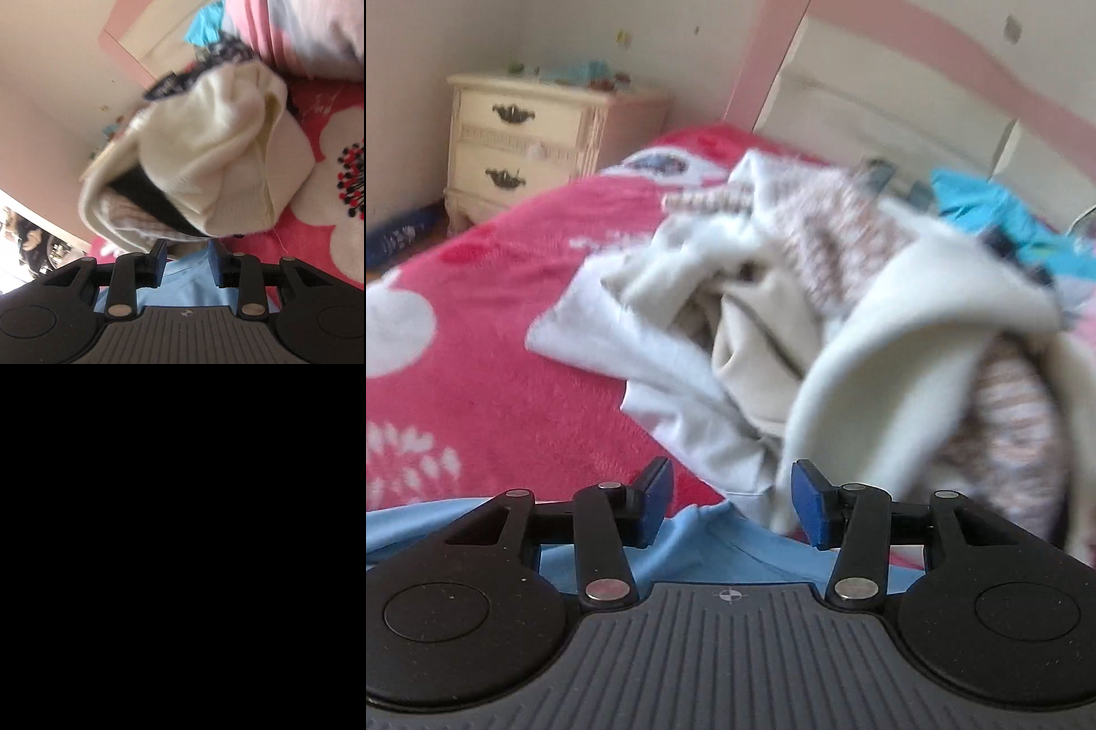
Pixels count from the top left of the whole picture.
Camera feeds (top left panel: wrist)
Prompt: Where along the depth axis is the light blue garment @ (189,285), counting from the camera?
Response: Its depth is about 0.298 metres.

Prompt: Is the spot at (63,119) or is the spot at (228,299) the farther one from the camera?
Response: I'd go with the spot at (63,119).

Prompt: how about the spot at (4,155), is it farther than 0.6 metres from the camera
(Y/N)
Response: Y

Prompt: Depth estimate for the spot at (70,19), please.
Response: 0.981 metres from the camera.

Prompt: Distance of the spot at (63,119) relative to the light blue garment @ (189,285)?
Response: It comes to 1.770 metres.

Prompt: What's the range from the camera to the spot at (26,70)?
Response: Maybe 1.265 metres.

